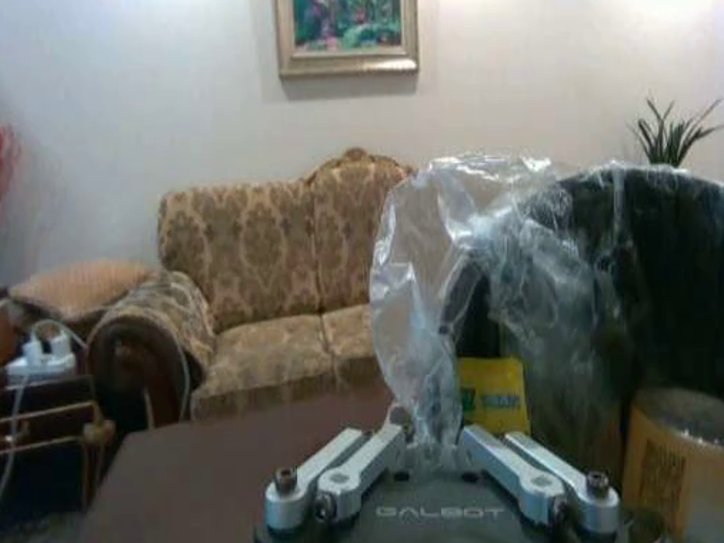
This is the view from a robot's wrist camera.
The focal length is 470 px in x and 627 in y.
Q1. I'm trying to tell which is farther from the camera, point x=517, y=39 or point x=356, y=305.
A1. Point x=517, y=39.

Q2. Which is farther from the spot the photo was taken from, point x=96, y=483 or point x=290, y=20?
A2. Point x=290, y=20.

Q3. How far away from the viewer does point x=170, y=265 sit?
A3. 225 cm.

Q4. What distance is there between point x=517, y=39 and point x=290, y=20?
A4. 134 cm.

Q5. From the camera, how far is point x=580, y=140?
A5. 289 cm.

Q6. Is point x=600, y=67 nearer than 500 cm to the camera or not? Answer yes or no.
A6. Yes.

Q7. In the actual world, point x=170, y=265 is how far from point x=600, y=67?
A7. 268 cm.

